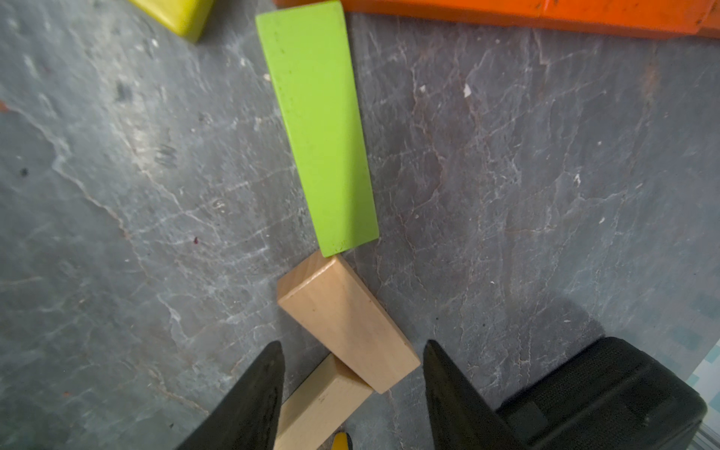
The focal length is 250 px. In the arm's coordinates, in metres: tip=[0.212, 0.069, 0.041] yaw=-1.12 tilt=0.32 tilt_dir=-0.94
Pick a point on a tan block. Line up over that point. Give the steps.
Tan block: pixel (346, 324)
Spot straight below the gripper: (340, 318)
Error right in the image ≈ 0.003 m
Error up in the image ≈ -0.004 m
Image right, in the arm's axes = (cos(yaw), sin(yaw)) = (cos(-1.12), sin(-1.12)) = (0.436, -0.900)
Image up, in the arm's axes = (-sin(yaw), cos(yaw)) = (0.900, 0.436)
Move = error right · image right + error up · image up = 0.003 · (0.436, -0.900) + (-0.004) · (0.900, 0.436) = (-0.002, -0.004) m
New position = tip + move = (0.212, 0.069) + (-0.002, -0.004) = (0.210, 0.065) m
Length of the move = √((-0.002)² + (-0.004)²) = 0.004 m
Lined up already (within 0.02 m)? 0.004 < 0.02, so yes
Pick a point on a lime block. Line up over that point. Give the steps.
Lime block: pixel (318, 124)
Spot straight below the gripper: (340, 318)
Error right in the image ≈ -0.006 m
Error up in the image ≈ 0.077 m
Image right, in the arm's axes = (cos(yaw), sin(yaw)) = (cos(-1.12), sin(-1.12)) = (0.436, -0.900)
Image up, in the arm's axes = (-sin(yaw), cos(yaw)) = (0.900, 0.436)
Move = error right · image right + error up · image up = -0.006 · (0.436, -0.900) + 0.077 · (0.900, 0.436) = (0.067, 0.039) m
New position = tip + move = (0.212, 0.069) + (0.067, 0.039) = (0.279, 0.108) m
Length of the move = √(0.067² + 0.039²) = 0.078 m
Lined up already (within 0.02 m)? 0.078 ≥ 0.02, so no
